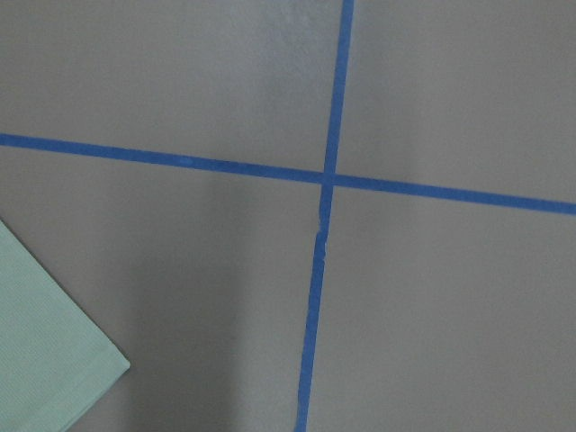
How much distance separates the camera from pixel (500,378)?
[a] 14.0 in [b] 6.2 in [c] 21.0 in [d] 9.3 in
a

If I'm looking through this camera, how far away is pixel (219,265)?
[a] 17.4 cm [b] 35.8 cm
b

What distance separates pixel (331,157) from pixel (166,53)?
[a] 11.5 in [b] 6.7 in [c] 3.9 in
b

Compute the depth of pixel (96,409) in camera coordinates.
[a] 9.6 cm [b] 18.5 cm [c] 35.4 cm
c

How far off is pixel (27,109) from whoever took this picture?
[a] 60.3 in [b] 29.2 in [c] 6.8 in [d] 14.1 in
d

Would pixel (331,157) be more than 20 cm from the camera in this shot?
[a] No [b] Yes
b

